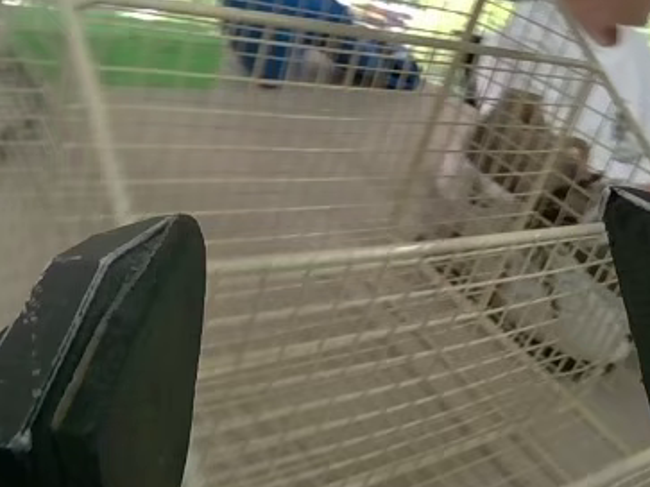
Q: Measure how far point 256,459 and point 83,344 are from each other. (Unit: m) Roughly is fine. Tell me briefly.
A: The real-world distance between point 256,459 and point 83,344 is approximately 0.25 meters.
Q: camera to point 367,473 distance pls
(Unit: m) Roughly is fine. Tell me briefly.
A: The distance between the lens and point 367,473 is 0.31 meters.
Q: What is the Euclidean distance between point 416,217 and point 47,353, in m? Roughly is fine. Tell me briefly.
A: The distance separating point 416,217 and point 47,353 is roughly 0.41 meters.
